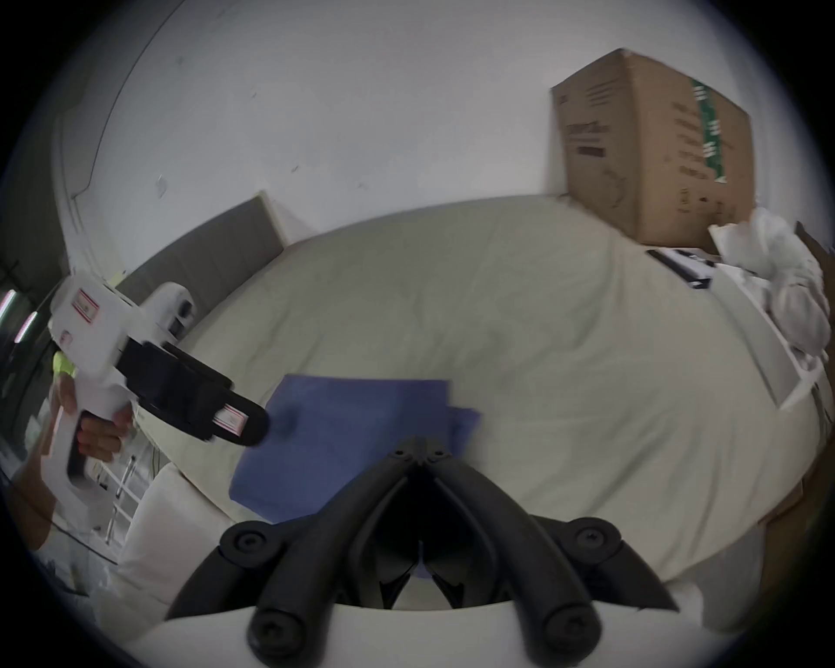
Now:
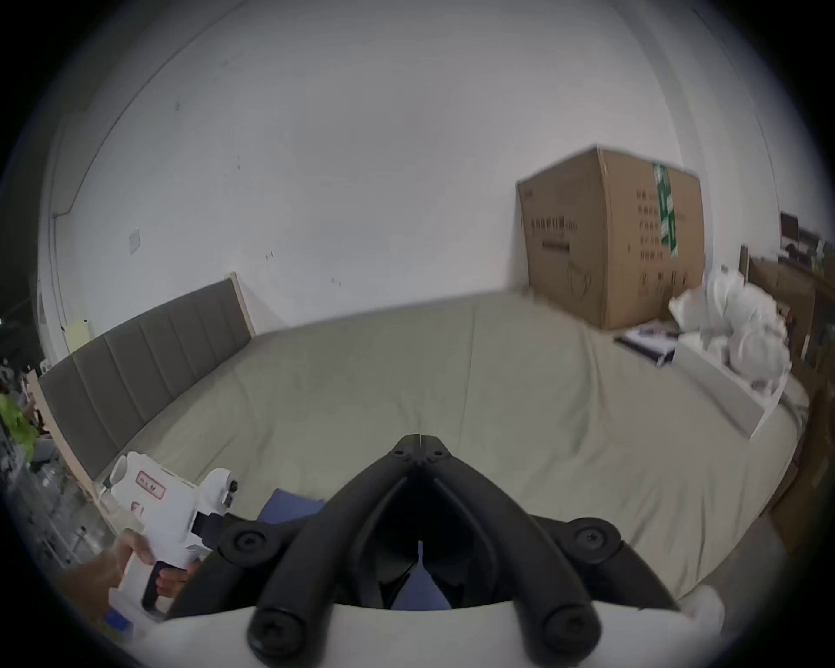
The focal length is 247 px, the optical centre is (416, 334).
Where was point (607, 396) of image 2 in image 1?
[626, 300]
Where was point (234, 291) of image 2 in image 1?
[263, 207]
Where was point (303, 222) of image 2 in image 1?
[326, 133]
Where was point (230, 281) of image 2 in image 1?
[259, 198]
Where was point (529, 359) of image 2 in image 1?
[549, 254]
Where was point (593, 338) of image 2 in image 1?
[624, 246]
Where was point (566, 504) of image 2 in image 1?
[556, 401]
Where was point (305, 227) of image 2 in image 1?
[329, 138]
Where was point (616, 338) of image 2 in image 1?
[649, 250]
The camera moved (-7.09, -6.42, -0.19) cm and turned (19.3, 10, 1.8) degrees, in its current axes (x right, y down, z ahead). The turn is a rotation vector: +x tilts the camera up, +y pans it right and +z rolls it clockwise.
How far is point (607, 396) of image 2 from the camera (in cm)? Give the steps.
Match in image 1: (626, 300)
Lens distortion: too large to triangulate
Depth by eye ~ 34.8 cm
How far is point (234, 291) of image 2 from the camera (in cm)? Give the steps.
Match in image 1: (263, 207)
Lens distortion: too large to triangulate
Depth by eye ~ 108.9 cm
